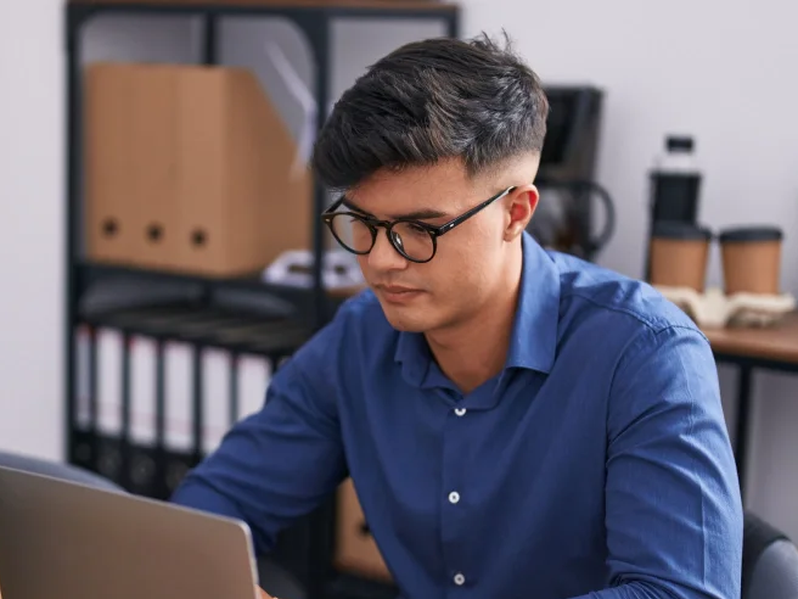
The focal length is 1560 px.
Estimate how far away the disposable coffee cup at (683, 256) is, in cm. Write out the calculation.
Endpoints: (678, 221), (678, 287)
Real span ≈ 11.6 cm
Span in pixels = 287 - 221 = 66 px
Depth = focal length * real span / span in pixels = 1560 * 11.6 / 66 = 274.2 cm
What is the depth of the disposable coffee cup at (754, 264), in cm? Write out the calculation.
Endpoints: (750, 225), (750, 293)
Real span ≈ 11.7 cm
Span in pixels = 293 - 225 = 68 px
Depth = focal length * real span / span in pixels = 1560 * 11.7 / 68 = 268.4 cm
